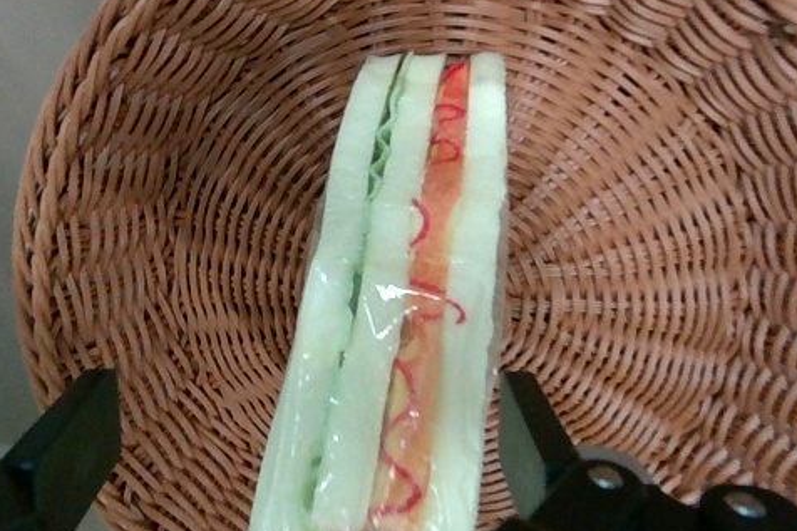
Right now, the basket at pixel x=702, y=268 is 152 mm from the gripper tips.
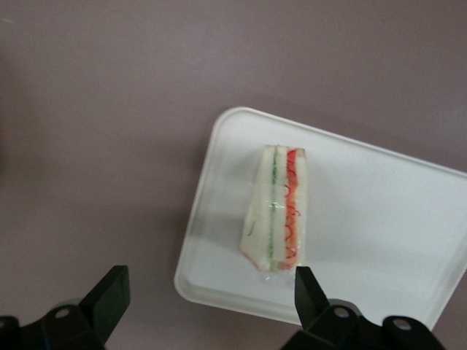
Right now, the tray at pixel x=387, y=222 is 293 mm from the gripper tips.
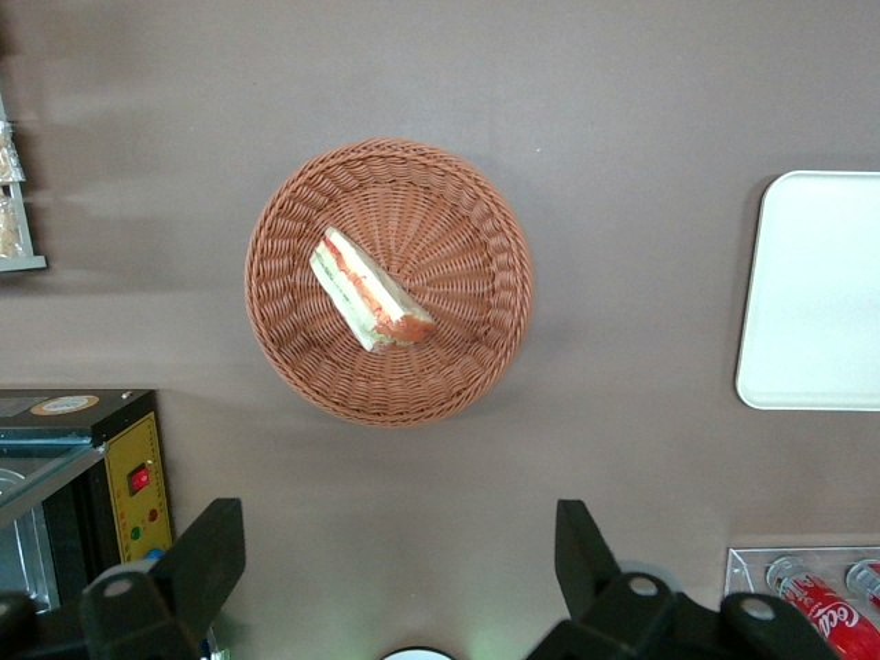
Right now, the sandwich is 333 mm from the gripper tips.
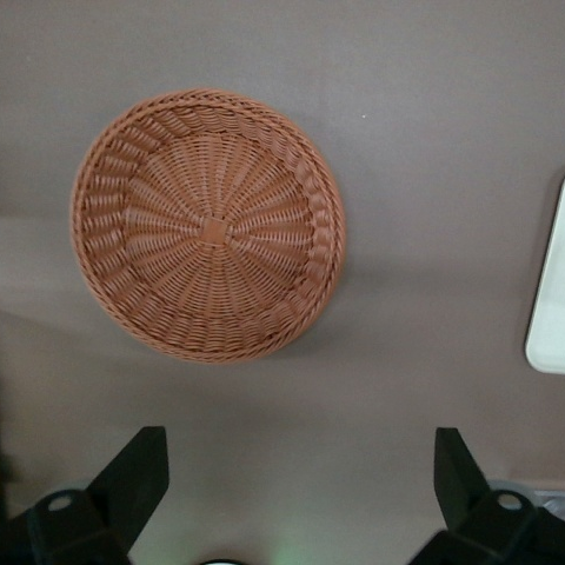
Right now, the basket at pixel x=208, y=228 is 413 mm from the gripper tips.
